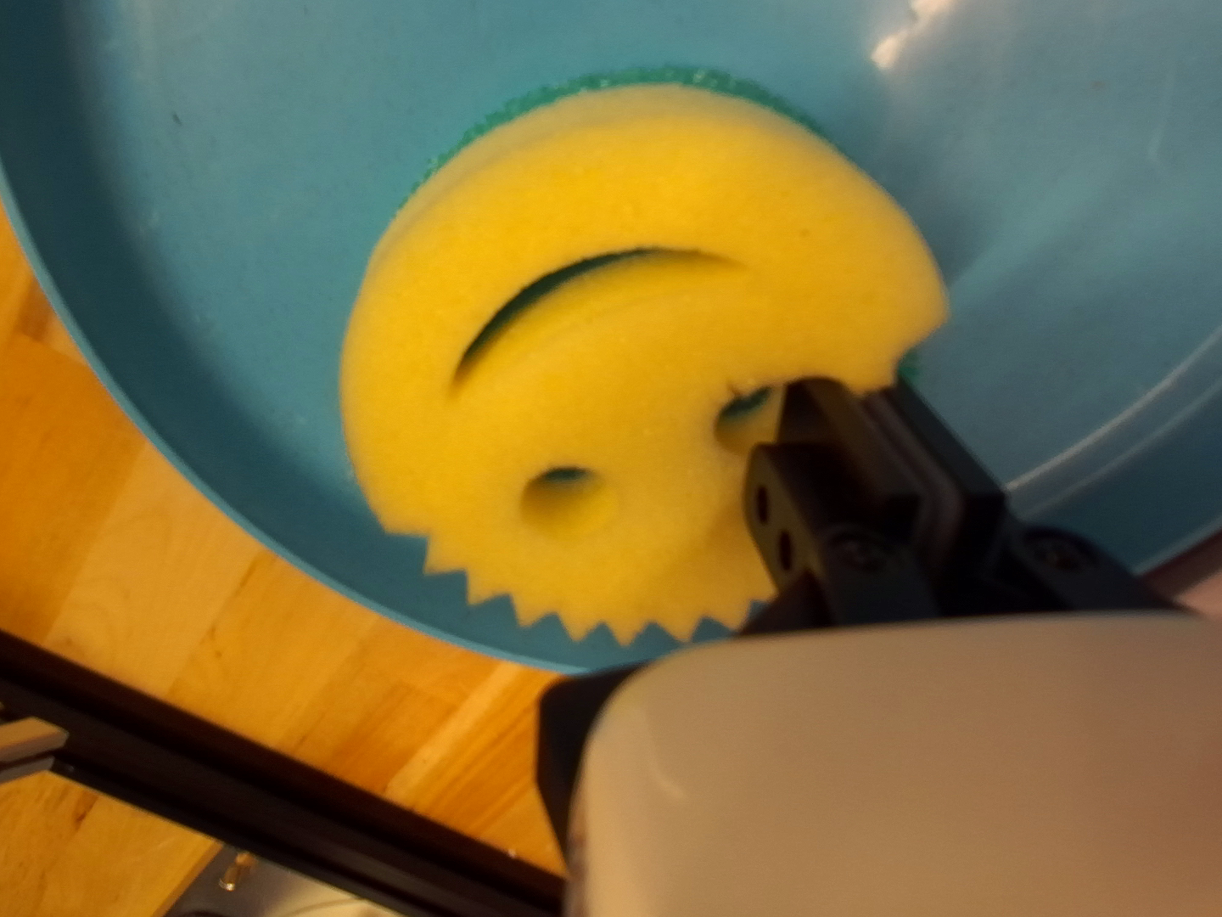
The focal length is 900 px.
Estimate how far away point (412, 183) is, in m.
0.170
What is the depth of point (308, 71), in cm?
16.0
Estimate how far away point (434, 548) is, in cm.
16.5
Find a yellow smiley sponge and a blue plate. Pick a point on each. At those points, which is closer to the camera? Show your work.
Yellow smiley sponge: pixel (613, 358), depth ~ 14.2 cm
Blue plate: pixel (208, 191), depth ~ 17.2 cm
Comparison: 14.2 < 17.2
Closer to the camera: yellow smiley sponge
